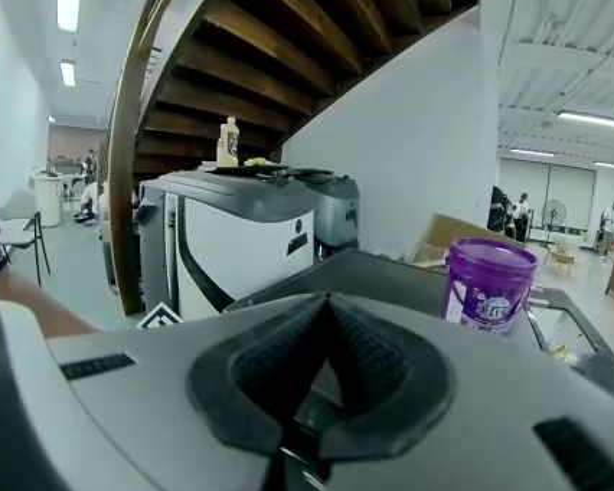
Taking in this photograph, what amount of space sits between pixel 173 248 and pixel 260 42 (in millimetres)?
1126

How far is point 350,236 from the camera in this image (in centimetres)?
149.0

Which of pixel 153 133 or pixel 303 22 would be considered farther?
pixel 153 133

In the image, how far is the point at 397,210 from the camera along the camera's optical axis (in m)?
1.565

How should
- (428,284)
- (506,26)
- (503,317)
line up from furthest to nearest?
(506,26) → (428,284) → (503,317)

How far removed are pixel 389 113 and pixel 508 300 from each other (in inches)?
61.10

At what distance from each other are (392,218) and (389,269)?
3.507 feet

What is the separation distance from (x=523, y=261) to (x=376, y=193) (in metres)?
1.394

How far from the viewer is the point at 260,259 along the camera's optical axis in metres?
0.691

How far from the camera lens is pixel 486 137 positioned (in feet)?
3.780

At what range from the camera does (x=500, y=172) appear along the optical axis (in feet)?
12.998

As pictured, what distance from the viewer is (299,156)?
6.263 feet

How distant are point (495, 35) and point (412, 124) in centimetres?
110.3

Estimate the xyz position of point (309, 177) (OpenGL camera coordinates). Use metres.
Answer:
(0.009, 0.419, -1.311)

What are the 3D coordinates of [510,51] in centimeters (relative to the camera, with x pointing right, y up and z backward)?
(195.9, 174.8, -99.0)

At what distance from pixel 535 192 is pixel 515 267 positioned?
6.064m

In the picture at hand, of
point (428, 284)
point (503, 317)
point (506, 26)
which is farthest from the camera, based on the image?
point (506, 26)

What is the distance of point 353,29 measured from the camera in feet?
3.065

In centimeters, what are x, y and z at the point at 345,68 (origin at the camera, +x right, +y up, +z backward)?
(26.6, 132.2, -126.9)

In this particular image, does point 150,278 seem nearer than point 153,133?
Yes

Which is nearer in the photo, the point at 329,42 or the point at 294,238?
the point at 294,238

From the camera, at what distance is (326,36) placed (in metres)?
0.893

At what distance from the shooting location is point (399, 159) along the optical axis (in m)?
1.427
